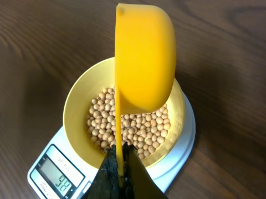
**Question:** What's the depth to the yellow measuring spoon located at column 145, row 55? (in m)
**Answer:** 0.092

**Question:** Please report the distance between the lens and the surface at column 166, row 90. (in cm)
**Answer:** 10.1

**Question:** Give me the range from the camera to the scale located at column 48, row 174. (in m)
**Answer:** 0.225

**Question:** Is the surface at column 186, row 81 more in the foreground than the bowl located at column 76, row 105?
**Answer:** Nope

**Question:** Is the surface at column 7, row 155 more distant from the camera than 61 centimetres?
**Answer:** Nope

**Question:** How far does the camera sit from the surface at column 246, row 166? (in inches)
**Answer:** 8.3

